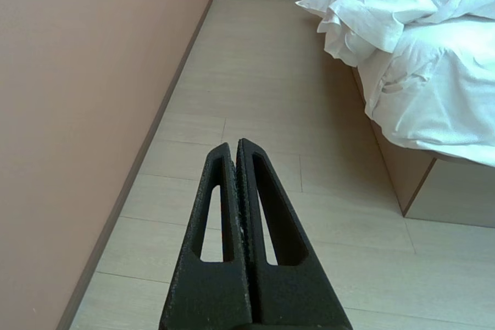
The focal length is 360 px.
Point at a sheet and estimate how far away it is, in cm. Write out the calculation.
Location: (459, 88)
Edges: (455, 19), (455, 155)
Span in pixels = 155 - 19 = 136 px
Real span ≈ 30.5 cm
Depth = focal length × real span / span in pixels = 360 × 30.5 / 136 = 80.7 cm
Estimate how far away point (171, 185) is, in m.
1.20
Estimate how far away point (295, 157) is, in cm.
130.7
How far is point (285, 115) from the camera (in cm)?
151.0
